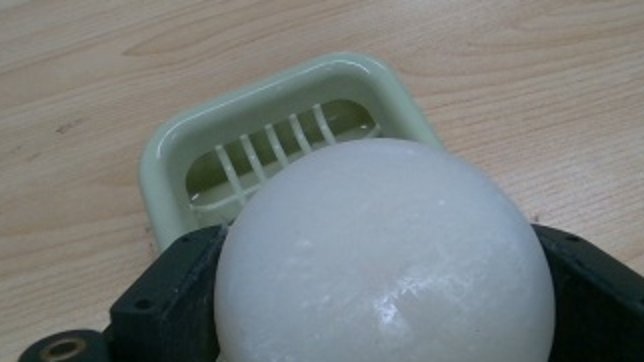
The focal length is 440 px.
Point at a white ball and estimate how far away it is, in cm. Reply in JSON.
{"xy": [385, 293], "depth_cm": 6.9}
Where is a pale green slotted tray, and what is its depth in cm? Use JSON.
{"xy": [337, 101], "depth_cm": 14.6}
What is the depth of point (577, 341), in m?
0.08
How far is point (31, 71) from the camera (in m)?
0.18
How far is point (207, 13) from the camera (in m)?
0.19
